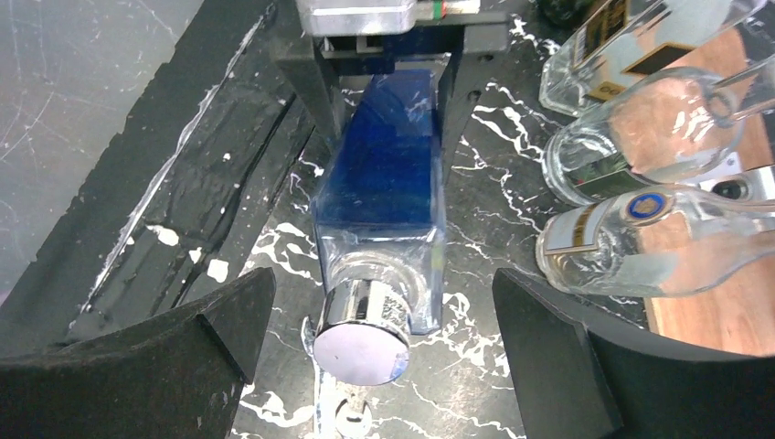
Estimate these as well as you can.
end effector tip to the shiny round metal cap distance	25 mm
